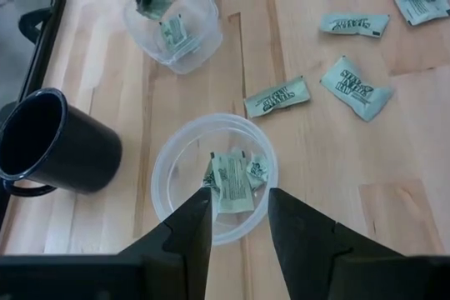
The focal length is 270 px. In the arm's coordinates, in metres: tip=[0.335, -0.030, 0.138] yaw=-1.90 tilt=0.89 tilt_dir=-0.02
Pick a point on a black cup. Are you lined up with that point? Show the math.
Black cup: at (57, 150)
Going straight down, the gripper lands at: (287, 246)
Offset right in the image: about -0.189 m
Offset up in the image: about 0.086 m
Image right, in the arm's axes = (cos(yaw), sin(yaw)) = (cos(-1.90), sin(-1.90)) = (-0.323, -0.946)
Image up, in the arm's axes = (-sin(yaw), cos(yaw)) = (0.946, -0.323)
Move = offset right * image right + offset up * image up = -0.189 * (-0.323, -0.946) + 0.086 * (0.946, -0.323) = (0.142, 0.151) m
New position = tip + move = (0.335, -0.030) + (0.142, 0.151) = (0.477, 0.121) m
Distance to move = sqrt(0.142^2 + 0.151^2) = 0.207 m
Lined up (within 0.02 m)? 0.207 >= 0.02, so no
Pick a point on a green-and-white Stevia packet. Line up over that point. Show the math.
Green-and-white Stevia packet: at (339, 23)
Going straight down, the gripper lands at: (287, 246)
Offset right in the image: about 0.082 m
Offset up in the image: about 0.209 m
Image right, in the arm's axes = (cos(yaw), sin(yaw)) = (cos(-1.90), sin(-1.90)) = (-0.323, -0.946)
Image up, in the arm's axes = (-sin(yaw), cos(yaw)) = (0.946, -0.323)
Move = offset right * image right + offset up * image up = 0.082 * (-0.323, -0.946) + 0.209 * (0.946, -0.323) = (0.171, -0.145) m
New position = tip + move = (0.335, -0.030) + (0.171, -0.145) = (0.506, -0.175) m
Distance to move = sqrt(0.171^2 + (-0.145)^2) = 0.224 m
Lined up before the move (within 0.02 m)? 0.224 >= 0.02, so no
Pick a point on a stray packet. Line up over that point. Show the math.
Stray packet: at (367, 98)
Going straight down, the gripper lands at: (287, 246)
Offset right in the image: about 0.085 m
Offset up in the image: about 0.114 m
Image right, in the arm's axes = (cos(yaw), sin(yaw)) = (cos(-1.90), sin(-1.90)) = (-0.323, -0.946)
Image up, in the arm's axes = (-sin(yaw), cos(yaw)) = (0.946, -0.323)
Move = offset right * image right + offset up * image up = 0.085 * (-0.323, -0.946) + 0.114 * (0.946, -0.323) = (0.080, -0.117) m
New position = tip + move = (0.335, -0.030) + (0.080, -0.117) = (0.415, -0.147) m
Distance to move = sqrt(0.080^2 + (-0.117)^2) = 0.142 m
Lined up before the move (within 0.02 m)? 0.142 >= 0.02, so no
